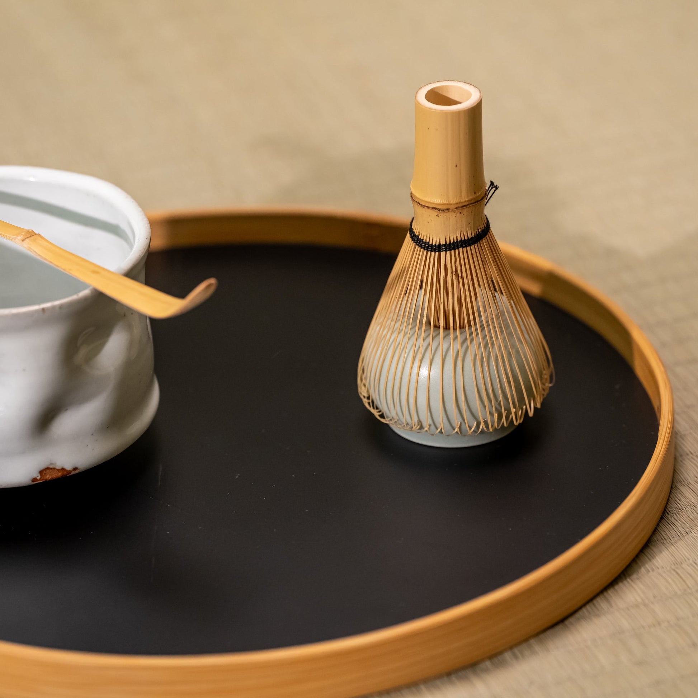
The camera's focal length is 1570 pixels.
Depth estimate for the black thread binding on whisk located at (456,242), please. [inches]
About 19.4 inches from the camera.
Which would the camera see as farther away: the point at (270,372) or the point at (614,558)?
Farther: the point at (270,372)
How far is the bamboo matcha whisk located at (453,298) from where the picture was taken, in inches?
I'd estimate 19.7 inches.
